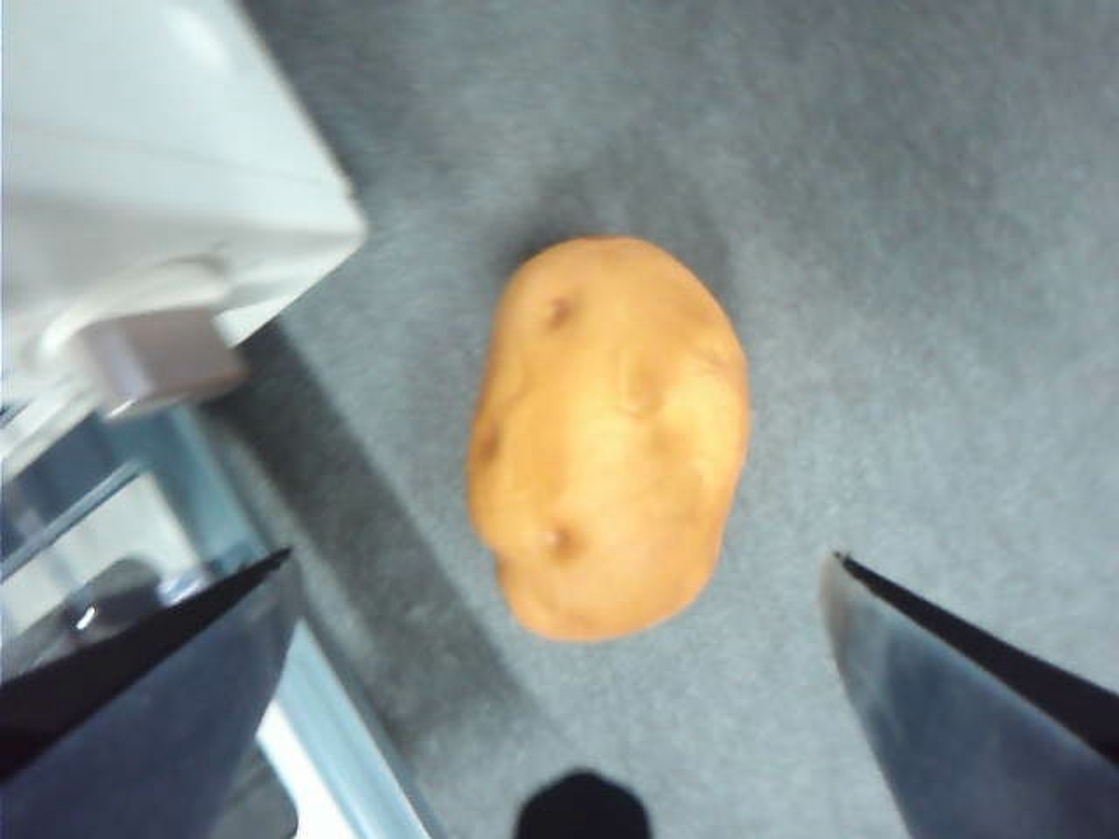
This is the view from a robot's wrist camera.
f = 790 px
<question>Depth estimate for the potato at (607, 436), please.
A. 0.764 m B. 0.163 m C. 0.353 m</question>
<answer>B.</answer>
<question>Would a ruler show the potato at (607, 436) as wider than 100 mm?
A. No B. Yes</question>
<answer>A.</answer>
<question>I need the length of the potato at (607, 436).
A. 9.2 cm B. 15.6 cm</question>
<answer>A.</answer>
